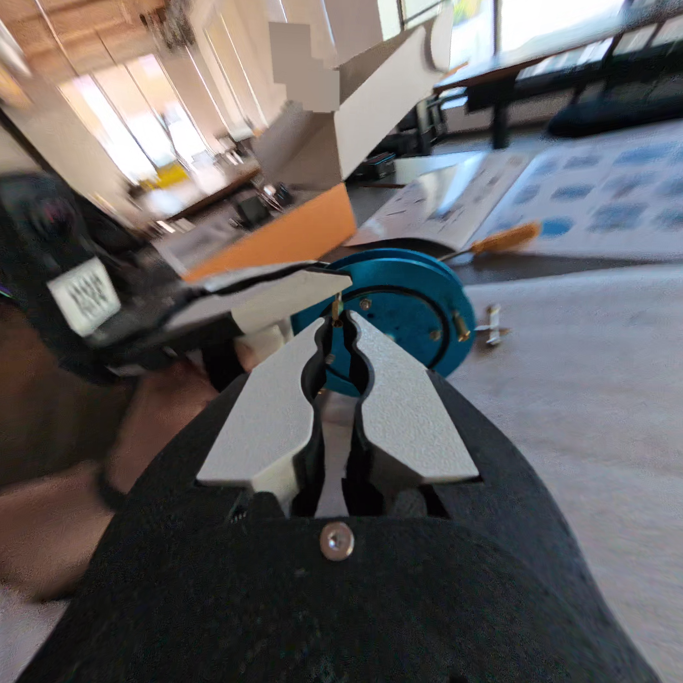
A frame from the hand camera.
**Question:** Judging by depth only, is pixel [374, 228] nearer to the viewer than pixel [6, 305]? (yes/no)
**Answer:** Yes

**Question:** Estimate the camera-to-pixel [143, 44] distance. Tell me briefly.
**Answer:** That's 4.97 m.

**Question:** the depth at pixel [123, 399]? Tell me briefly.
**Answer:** It's about 1.67 m away.

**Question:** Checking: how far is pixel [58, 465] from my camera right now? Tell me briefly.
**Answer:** Estimated at 1.52 m.

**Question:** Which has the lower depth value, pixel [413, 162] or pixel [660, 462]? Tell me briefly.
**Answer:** That's pixel [660, 462].

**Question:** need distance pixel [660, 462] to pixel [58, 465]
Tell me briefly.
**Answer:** Around 2.24 m, point to point.

